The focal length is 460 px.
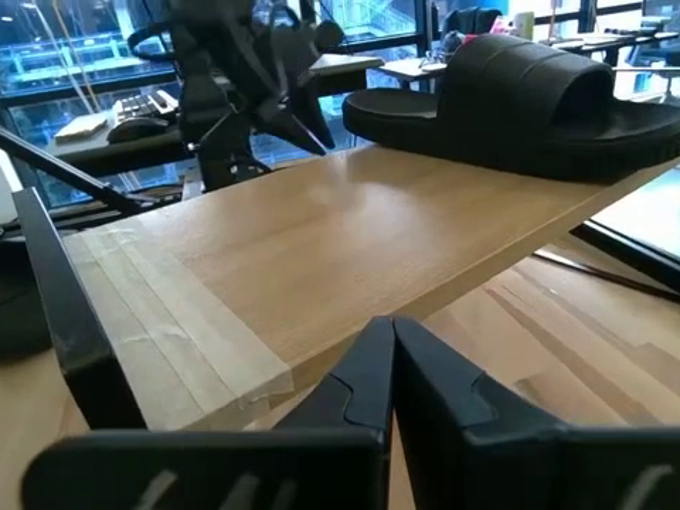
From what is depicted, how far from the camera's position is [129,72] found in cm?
315.9

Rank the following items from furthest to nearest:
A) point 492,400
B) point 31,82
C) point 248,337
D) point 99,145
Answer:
point 31,82
point 99,145
point 248,337
point 492,400

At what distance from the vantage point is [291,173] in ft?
1.07

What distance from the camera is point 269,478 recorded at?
3.6 cm

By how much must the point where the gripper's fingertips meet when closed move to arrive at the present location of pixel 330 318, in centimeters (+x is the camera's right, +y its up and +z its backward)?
(-1.7, -0.4, -5.7)

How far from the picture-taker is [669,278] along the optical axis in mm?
397

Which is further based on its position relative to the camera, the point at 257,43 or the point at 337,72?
the point at 337,72

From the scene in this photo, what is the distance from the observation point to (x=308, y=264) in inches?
8.06

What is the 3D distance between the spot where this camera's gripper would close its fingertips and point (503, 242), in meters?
0.11

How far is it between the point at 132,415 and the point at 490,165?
247mm

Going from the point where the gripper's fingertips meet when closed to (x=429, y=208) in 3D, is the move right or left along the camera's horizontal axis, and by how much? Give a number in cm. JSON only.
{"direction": "right", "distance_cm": 3.4}

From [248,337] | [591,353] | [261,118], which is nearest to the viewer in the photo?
[248,337]

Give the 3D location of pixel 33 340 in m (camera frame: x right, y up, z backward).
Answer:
(-0.284, -0.079, -0.428)

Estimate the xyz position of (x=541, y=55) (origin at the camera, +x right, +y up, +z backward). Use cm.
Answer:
(11.9, 11.8, -26.7)

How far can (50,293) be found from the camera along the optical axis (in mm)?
136

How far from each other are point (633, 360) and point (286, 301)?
282 millimetres

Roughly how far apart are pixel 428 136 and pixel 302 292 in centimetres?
18.5

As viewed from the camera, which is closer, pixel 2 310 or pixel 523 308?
pixel 523 308

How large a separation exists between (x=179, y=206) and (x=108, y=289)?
103 mm

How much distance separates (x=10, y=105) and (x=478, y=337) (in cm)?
361.8

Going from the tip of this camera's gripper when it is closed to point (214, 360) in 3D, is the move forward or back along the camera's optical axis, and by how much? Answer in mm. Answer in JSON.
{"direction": "forward", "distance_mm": 43}

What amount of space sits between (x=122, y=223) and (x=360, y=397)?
255 millimetres

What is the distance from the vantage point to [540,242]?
210 millimetres

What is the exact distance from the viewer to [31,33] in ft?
9.56

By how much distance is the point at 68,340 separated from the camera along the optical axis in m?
0.11

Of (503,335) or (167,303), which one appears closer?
(167,303)

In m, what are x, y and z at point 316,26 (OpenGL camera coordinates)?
(-0.022, 0.214, -0.429)
